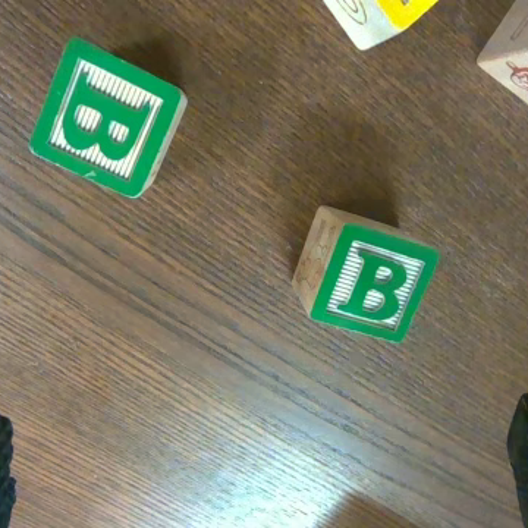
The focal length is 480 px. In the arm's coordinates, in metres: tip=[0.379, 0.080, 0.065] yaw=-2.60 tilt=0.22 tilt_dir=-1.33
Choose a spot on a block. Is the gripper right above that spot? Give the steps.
Block: at (113, 109)
Where the gripper would land: (229, 309)
Gap right in the picture ≈ -0.030 m
Gap up in the picture ≈ 0.065 m
Picture right, in the arm's axes = (cos(yaw), sin(yaw)) = (cos(-2.60), sin(-2.60)) = (-0.857, -0.516)
Picture up, in the arm's axes = (-sin(yaw), cos(yaw)) = (0.516, -0.857)
Move = gap right · picture right + gap up · picture up = -0.030 · (-0.857, -0.516) + 0.065 · (0.516, -0.857) = (0.059, -0.040) m
New position = tip + move = (0.379, 0.080) + (0.059, -0.040) = (0.438, 0.040) m
Length of the move = √(0.059² + (-0.040)²) = 0.071 m
Lined up (within 0.02 m)? 0.071 ≥ 0.02, so no
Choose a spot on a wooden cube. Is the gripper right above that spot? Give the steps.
Wooden cube: at (373, 21)
Where the gripper would land: (229, 309)
Gap right in the picture ≈ 0.038 m
Gap up in the picture ≈ 0.089 m
Picture right, in the arm's axes = (cos(yaw), sin(yaw)) = (cos(-2.60), sin(-2.60)) = (-0.857, -0.516)
Picture up, in the arm's axes = (-sin(yaw), cos(yaw)) = (0.516, -0.857)
Move = gap right · picture right + gap up · picture up = 0.038 · (-0.857, -0.516) + 0.089 · (0.516, -0.857) = (0.013, -0.096) m
New position = tip + move = (0.379, 0.080) + (0.013, -0.096) = (0.392, -0.016) m
Length of the move = √(0.013² + (-0.096)²) = 0.097 m
Lined up (within 0.02 m)? 0.097 ≥ 0.02, so no
